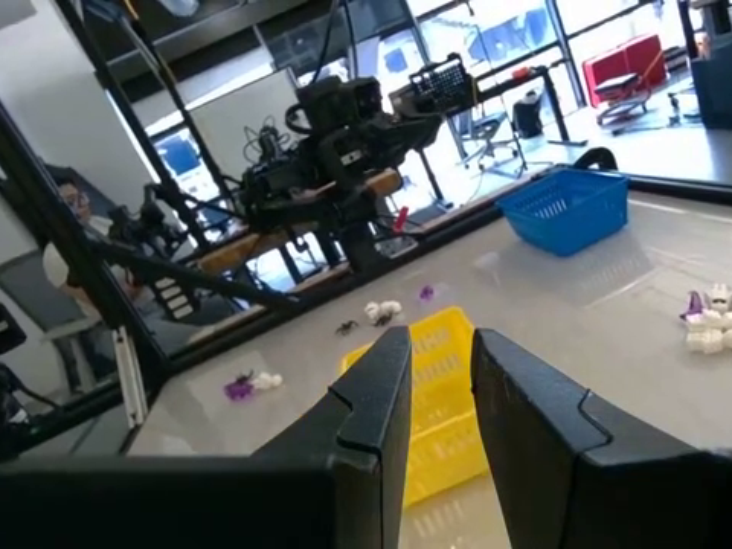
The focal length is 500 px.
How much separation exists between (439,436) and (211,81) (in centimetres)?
425.7

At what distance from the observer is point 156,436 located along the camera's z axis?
597 millimetres

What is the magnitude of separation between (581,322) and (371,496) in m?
0.407

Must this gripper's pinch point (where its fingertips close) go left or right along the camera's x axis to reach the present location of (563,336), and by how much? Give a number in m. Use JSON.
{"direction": "right", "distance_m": 0.146}

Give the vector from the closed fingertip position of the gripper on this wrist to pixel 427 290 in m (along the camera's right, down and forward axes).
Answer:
(0.060, 0.002, 0.521)

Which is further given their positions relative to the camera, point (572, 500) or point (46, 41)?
point (46, 41)

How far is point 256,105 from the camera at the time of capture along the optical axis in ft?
11.531

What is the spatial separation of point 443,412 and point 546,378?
0.315 m

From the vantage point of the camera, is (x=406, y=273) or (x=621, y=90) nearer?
(x=406, y=273)

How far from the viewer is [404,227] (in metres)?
0.820

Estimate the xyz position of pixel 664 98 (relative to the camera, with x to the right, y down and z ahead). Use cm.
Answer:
(232.0, -137.3, 365.3)

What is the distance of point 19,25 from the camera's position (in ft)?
9.702

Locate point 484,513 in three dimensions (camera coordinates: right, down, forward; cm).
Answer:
(6.8, 13.8, 28.2)

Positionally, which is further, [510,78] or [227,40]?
[227,40]

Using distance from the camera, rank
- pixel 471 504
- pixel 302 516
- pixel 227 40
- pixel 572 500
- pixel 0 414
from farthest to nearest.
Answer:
pixel 227 40
pixel 0 414
pixel 471 504
pixel 572 500
pixel 302 516

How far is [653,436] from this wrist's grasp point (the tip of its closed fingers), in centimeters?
5.1

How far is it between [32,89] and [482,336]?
3720 mm

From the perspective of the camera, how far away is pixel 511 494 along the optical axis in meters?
0.082

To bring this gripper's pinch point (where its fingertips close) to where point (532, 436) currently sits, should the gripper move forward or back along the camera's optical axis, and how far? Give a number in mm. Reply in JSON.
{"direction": "back", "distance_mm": 37}

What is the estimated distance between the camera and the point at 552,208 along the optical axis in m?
0.666

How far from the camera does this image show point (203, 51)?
12.957 feet

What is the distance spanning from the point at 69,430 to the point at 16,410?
0.274 feet

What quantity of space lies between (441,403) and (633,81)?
4181mm

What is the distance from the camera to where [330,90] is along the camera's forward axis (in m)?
0.623

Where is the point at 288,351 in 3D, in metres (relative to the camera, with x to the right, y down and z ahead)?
(-0.099, 0.100, 0.659)

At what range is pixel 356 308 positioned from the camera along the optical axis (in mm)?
701

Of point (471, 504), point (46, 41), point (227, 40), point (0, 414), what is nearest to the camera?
point (471, 504)
